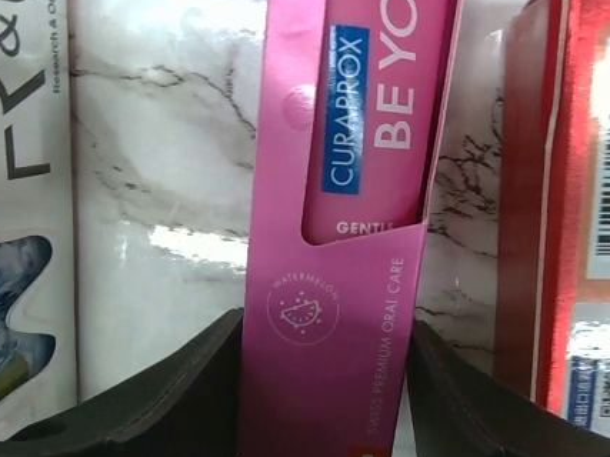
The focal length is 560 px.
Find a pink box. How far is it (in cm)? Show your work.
Pixel: (362, 9)
Edges: (256, 179), (426, 204)
Size in pixels = √((426 − 256)² + (204 − 179)²) = 172 px
True size ≈ 3.5 cm
Distance from the camera = focal length × true size ÷ size in pixels = 560 × 3.5 ÷ 172 = 11.4 cm
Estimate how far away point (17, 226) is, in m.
0.126
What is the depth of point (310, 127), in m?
0.107
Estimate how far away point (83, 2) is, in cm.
13.5
